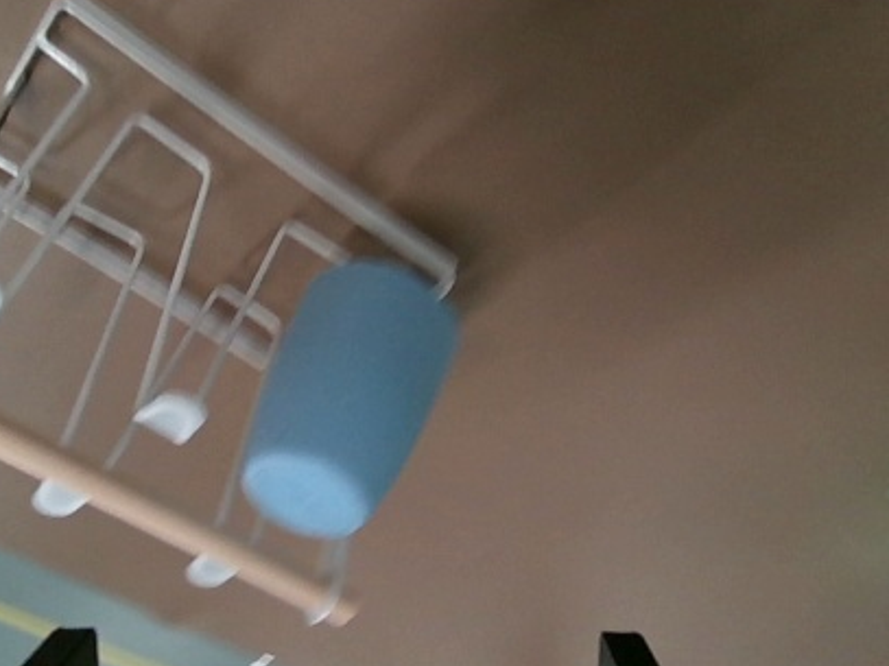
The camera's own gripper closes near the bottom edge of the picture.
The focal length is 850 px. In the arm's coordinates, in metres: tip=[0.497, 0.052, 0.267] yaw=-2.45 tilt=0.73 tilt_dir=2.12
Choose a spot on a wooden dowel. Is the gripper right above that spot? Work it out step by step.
Wooden dowel: pixel (31, 450)
Where the gripper would land: (457, 16)
Error right in the image ≈ -0.139 m
Error up in the image ≈ -0.090 m
Image right, in the arm's axes = (cos(yaw), sin(yaw)) = (cos(-2.45), sin(-2.45)) = (-0.770, -0.638)
Image up, in the arm's axes = (-sin(yaw), cos(yaw)) = (0.638, -0.770)
Move = error right × image right + error up × image up = -0.139 × (-0.770, -0.638) + (-0.090) × (0.638, -0.770) = (0.050, 0.158) m
Target = tip + move = (0.497, 0.052) + (0.050, 0.158) = (0.547, 0.210) m
Length of the move = √(0.050² + 0.158²) = 0.166 m
Lined up (within 0.02 m)? 0.166 ≥ 0.02, so no
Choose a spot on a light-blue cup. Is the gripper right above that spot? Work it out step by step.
Light-blue cup: pixel (350, 398)
Where the gripper would land: (457, 16)
Error right in the image ≈ -0.030 m
Error up in the image ≈ -0.102 m
Image right, in the arm's axes = (cos(yaw), sin(yaw)) = (cos(-2.45), sin(-2.45)) = (-0.770, -0.638)
Image up, in the arm's axes = (-sin(yaw), cos(yaw)) = (0.638, -0.770)
Move = error right × image right + error up × image up = -0.030 × (-0.770, -0.638) + (-0.102) × (0.638, -0.770) = (-0.042, 0.098) m
Target = tip + move = (0.497, 0.052) + (-0.042, 0.098) = (0.455, 0.150) m
Length of the move = √((-0.042)² + 0.098²) = 0.107 m
Lined up (within 0.02 m)? 0.107 ≥ 0.02, so no
